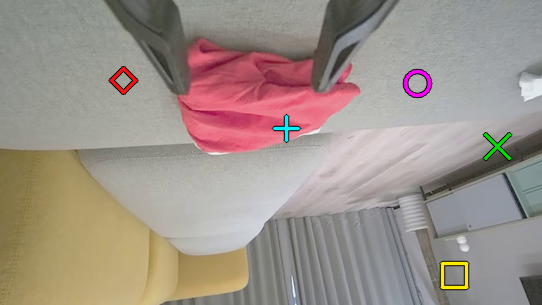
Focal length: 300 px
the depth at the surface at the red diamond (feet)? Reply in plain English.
The camera is 0.9 feet from the surface at the red diamond.
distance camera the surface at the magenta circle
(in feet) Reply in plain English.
1.2 feet from the camera.
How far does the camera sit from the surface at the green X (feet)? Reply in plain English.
Maybe 7.0 feet.
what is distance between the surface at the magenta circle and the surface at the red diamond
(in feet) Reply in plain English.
roughly 1.1 feet
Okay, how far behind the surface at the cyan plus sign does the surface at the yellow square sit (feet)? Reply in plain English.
Depth difference is 9.6 feet.
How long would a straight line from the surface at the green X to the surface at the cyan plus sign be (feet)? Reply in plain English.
About 7.9 feet, straight-line.
